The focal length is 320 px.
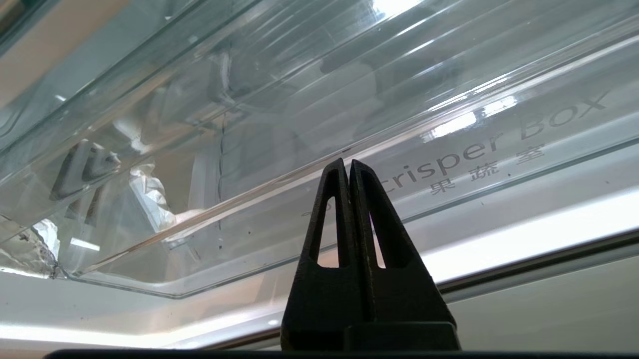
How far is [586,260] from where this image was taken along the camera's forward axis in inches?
6.87

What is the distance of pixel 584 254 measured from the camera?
0.576 ft

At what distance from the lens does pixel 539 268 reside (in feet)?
0.602

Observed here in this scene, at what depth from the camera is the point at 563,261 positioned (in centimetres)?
17.9

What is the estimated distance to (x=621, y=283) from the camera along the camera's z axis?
0.164m

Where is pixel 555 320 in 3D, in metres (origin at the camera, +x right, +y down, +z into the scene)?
(0.127, 0.075, 0.170)

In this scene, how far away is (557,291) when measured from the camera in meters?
0.175

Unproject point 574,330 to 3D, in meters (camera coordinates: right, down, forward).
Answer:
(0.132, 0.078, 0.164)

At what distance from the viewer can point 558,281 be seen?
17.6 centimetres

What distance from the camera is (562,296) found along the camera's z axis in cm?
17.3

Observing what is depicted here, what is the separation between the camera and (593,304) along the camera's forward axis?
16.5 centimetres
